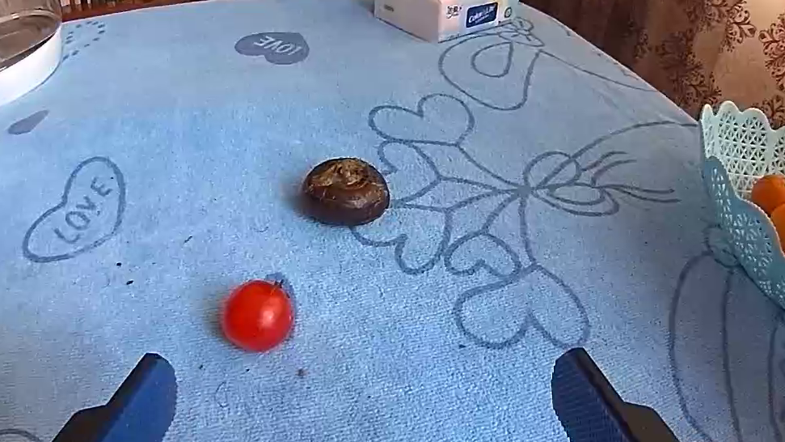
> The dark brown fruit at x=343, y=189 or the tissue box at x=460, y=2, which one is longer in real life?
The tissue box.
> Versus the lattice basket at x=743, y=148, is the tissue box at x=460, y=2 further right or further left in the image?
Left.
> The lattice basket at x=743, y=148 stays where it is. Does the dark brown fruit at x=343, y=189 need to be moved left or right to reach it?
Right.
